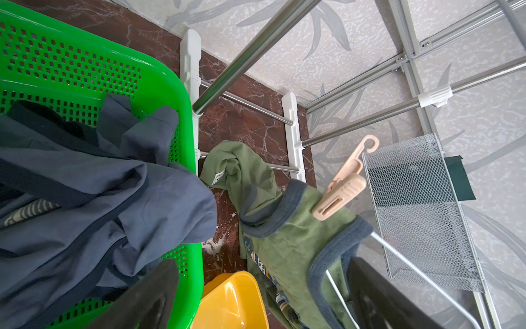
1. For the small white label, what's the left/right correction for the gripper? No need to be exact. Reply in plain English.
Approximately 9 centimetres left.
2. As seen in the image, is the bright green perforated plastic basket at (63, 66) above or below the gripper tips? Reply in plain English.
In the image, the bright green perforated plastic basket at (63, 66) is above the gripper tips.
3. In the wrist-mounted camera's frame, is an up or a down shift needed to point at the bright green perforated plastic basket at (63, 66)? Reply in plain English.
Needs to go up.
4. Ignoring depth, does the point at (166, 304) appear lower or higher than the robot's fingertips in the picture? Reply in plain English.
In the picture, the point at (166, 304) appears lower than the robot's fingertips.
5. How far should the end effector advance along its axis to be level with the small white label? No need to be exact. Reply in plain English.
Roughly 27 centimetres.
